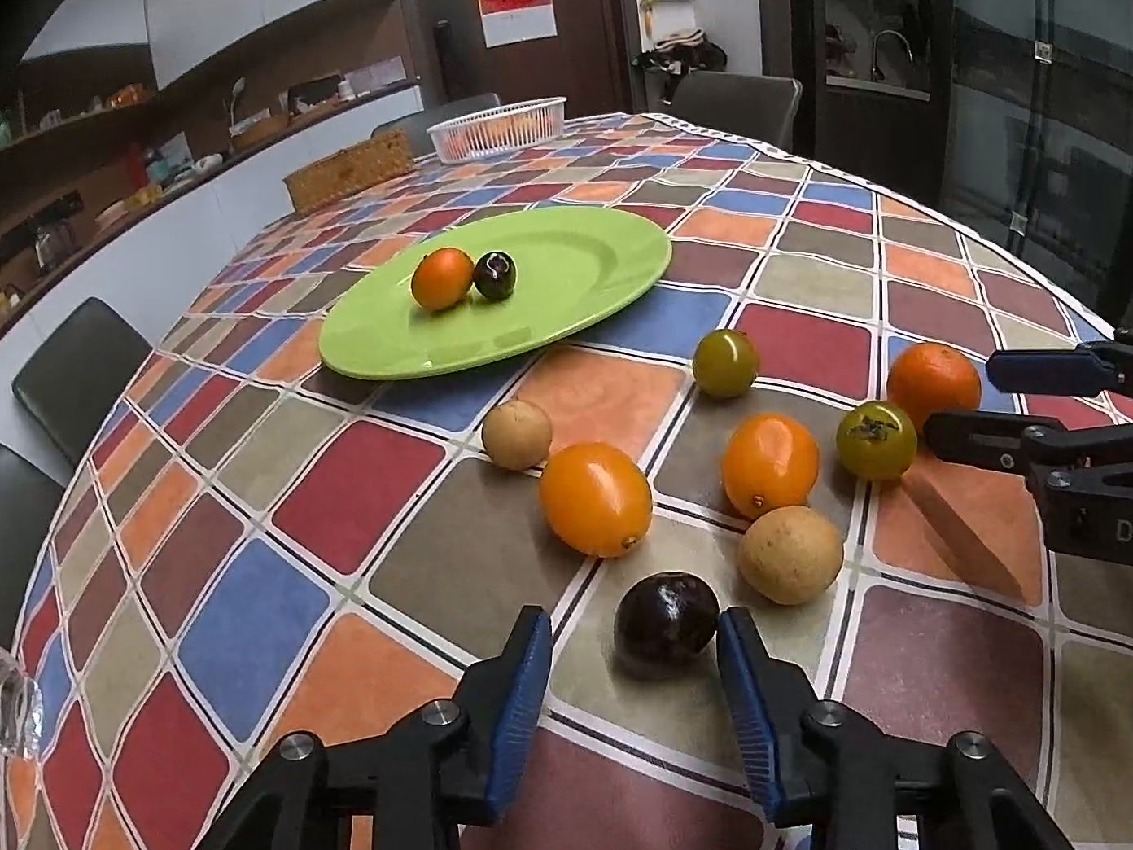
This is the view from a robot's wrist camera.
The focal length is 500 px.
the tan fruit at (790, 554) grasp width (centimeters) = 2.7
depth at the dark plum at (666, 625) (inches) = 4.6
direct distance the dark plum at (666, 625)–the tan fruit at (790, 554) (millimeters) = 37
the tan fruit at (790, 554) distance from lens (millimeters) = 125
